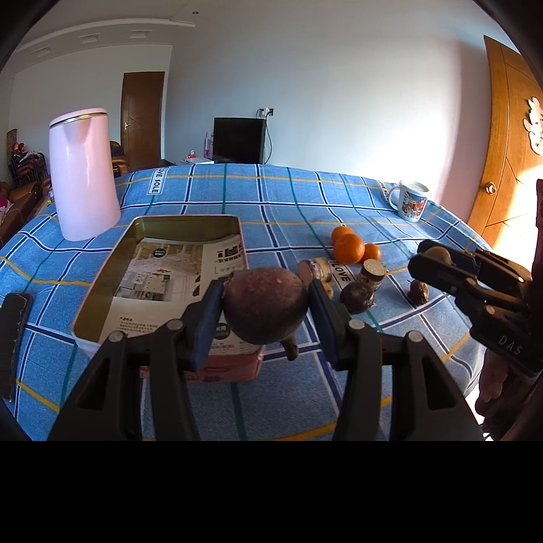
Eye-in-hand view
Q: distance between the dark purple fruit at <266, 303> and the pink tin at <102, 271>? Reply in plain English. Somewhere around 168 mm.
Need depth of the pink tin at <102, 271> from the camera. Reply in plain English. Roughly 152 mm.
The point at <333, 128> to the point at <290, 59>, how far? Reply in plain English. The distance is about 753 mm.
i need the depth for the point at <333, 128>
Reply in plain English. It's 1287 mm away.
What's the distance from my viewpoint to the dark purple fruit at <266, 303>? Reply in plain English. Somewhere near 97 mm.
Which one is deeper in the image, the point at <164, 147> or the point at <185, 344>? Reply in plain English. I think the point at <164, 147>.
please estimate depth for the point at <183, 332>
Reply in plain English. About 73 mm from the camera.
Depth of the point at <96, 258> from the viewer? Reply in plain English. I'd say 221 mm.
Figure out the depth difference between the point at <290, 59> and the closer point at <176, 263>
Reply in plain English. Approximately 1027 mm.
